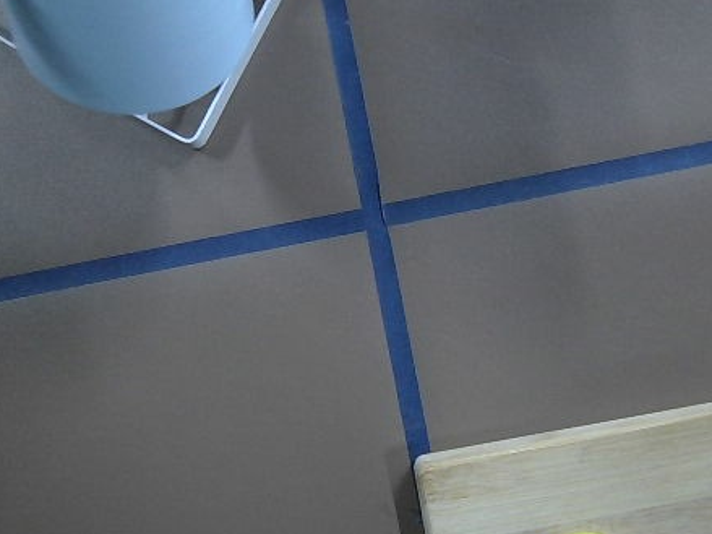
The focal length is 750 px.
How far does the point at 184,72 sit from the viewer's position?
22.9cm

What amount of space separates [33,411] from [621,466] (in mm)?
253

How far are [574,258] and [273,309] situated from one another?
0.437ft

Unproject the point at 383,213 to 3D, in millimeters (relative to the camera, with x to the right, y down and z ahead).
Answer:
(12, -23, 330)

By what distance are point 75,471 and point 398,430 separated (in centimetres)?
14.2

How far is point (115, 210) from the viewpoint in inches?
13.11

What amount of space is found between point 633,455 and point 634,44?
0.18 m

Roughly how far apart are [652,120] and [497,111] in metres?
0.07

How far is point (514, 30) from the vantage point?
332 mm

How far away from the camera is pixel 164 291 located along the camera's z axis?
0.33 meters

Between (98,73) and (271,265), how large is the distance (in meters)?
0.13

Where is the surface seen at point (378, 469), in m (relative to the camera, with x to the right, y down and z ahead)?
(0.010, 0.089, 0.325)

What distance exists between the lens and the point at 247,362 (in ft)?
1.08

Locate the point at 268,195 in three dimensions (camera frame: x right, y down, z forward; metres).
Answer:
(-0.038, -0.031, 0.332)

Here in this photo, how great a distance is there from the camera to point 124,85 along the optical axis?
22.6 centimetres

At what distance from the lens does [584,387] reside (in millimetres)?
324

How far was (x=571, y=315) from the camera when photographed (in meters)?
0.33

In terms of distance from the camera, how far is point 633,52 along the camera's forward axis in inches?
13.00
